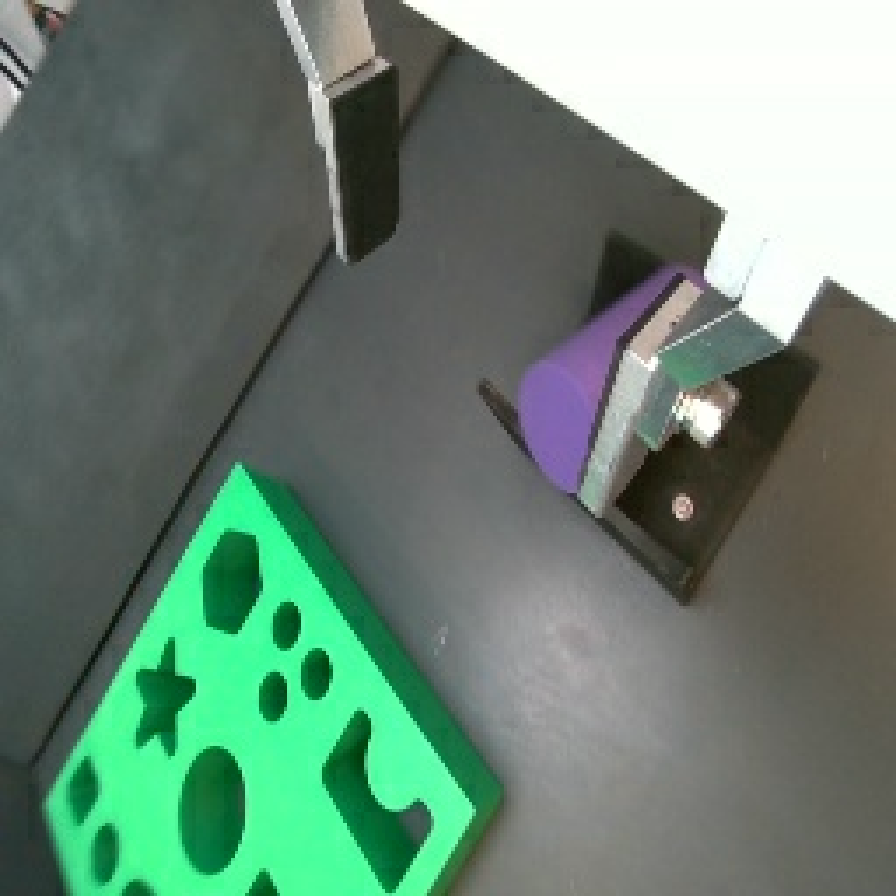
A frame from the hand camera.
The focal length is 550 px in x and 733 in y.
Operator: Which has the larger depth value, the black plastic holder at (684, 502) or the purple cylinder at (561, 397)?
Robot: Farther: the black plastic holder
